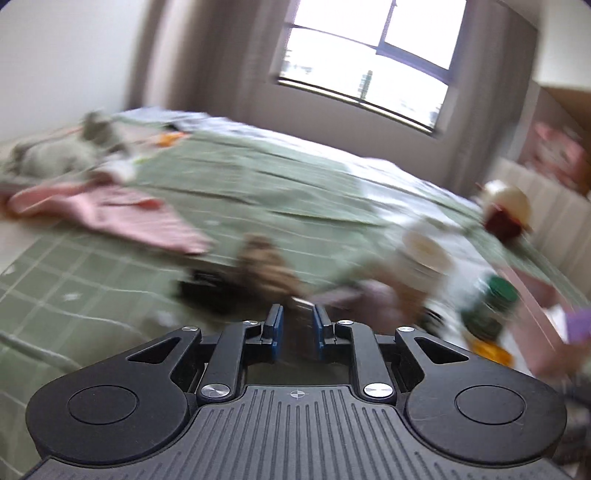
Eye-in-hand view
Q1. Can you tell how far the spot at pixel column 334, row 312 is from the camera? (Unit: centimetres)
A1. 21.0 centimetres from the camera.

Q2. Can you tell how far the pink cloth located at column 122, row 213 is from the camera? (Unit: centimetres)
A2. 31.3 centimetres from the camera.

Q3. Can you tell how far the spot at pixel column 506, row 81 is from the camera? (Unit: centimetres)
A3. 146.9 centimetres from the camera.

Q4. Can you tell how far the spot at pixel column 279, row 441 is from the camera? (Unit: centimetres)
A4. 4.5 centimetres from the camera.

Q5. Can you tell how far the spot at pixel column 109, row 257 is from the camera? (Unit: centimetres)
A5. 25.0 centimetres from the camera.

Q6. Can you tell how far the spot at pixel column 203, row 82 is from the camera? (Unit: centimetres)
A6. 179.2 centimetres from the camera.

